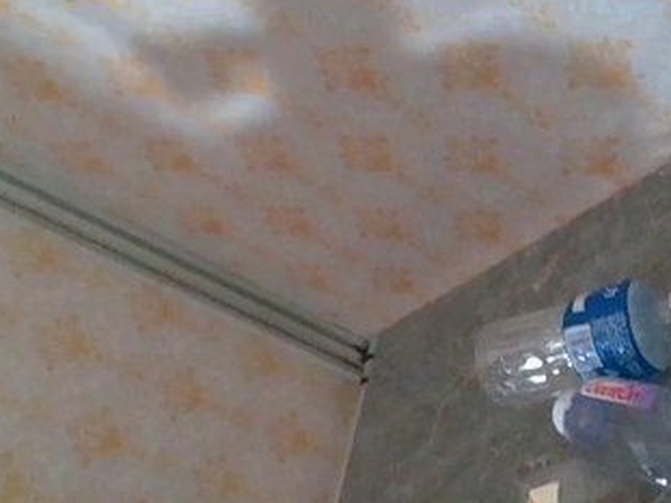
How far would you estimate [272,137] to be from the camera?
73.6cm

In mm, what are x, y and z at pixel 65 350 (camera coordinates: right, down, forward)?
(-251, 95, 850)

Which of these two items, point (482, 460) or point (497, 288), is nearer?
point (482, 460)

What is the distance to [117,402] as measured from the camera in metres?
0.855

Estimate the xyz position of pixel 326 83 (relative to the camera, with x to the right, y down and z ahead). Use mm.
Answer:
(-5, -129, 665)

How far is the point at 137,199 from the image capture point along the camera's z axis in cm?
87.1

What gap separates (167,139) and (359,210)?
178 mm

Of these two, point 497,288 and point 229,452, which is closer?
point 497,288

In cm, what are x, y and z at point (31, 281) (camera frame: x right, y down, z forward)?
(-28.4, 3.0, 86.0)

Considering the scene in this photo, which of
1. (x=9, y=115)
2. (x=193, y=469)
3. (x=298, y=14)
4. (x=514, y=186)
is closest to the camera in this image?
(x=298, y=14)

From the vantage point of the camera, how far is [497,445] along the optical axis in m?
0.635

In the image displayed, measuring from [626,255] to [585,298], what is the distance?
4.11 inches

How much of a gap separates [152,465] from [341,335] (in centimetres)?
25.0

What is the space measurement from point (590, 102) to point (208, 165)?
1.165 ft

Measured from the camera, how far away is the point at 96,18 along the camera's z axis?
0.678 meters

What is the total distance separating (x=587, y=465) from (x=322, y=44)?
0.357 m

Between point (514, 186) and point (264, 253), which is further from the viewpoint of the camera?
point (264, 253)

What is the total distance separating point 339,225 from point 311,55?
21.0cm

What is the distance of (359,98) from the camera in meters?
0.668

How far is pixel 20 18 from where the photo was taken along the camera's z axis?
702 mm

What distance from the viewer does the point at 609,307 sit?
501 millimetres

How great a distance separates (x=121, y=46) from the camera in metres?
0.695

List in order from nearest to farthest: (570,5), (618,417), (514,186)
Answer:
(618,417), (570,5), (514,186)
